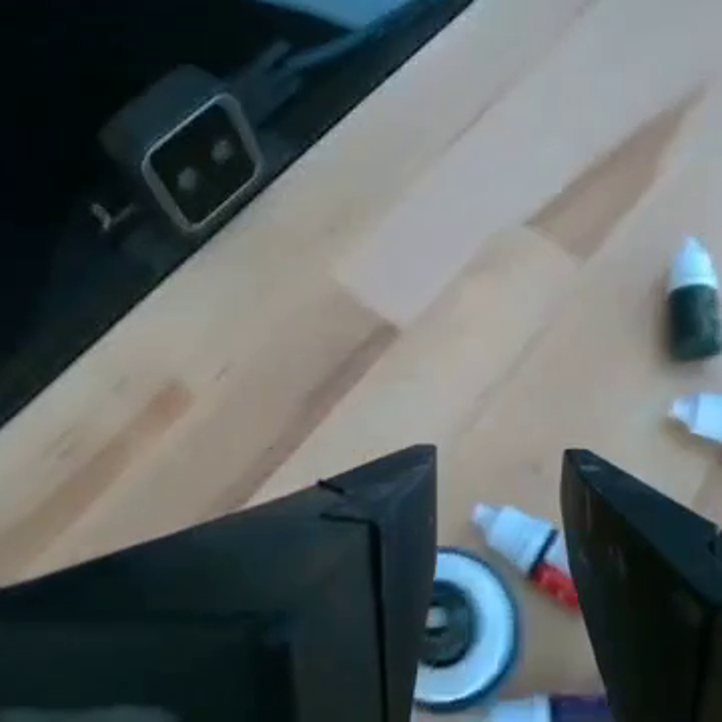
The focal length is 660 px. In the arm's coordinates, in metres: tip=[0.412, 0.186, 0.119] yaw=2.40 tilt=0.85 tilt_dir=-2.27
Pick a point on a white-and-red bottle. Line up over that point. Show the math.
White-and-red bottle: at (524, 550)
Spot straight below the gripper: (497, 583)
Offset right in the image ≈ 0.009 m
Offset up in the image ≈ 0.011 m
Image right, in the arm's axes = (cos(yaw), sin(yaw)) = (cos(2.40), sin(2.40)) = (-0.737, 0.675)
Image up, in the arm's axes = (-sin(yaw), cos(yaw)) = (-0.675, -0.737)
Move = offset right × image right + offset up × image up = 0.009 × (-0.737, 0.675) + 0.011 × (-0.675, -0.737) = (-0.014, -0.002) m
Goal = tip + move = (0.412, 0.186) + (-0.014, -0.002) = (0.398, 0.184) m
Distance to move = √((-0.014)² + (-0.002)²) = 0.014 m
Lined up already (within 0.02 m)? 0.014 < 0.02, so yes
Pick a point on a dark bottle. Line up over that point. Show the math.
Dark bottle: at (696, 303)
Spot straight below the gripper: (497, 583)
Offset right in the image ≈ 0.077 m
Offset up in the image ≈ 0.099 m
Image right, in the arm's axes = (cos(yaw), sin(yaw)) = (cos(2.40), sin(2.40)) = (-0.737, 0.675)
Image up, in the arm's axes = (-sin(yaw), cos(yaw)) = (-0.675, -0.737)
Move = offset right × image right + offset up × image up = 0.077 × (-0.737, 0.675) + 0.099 × (-0.675, -0.737) = (-0.124, -0.021) m
Goal = tip + move = (0.412, 0.186) + (-0.124, -0.021) = (0.288, 0.165) m
Distance to move = √((-0.124)² + (-0.021)²) = 0.126 m
Lined up already (within 0.02 m)? 0.126 ≥ 0.02, so no
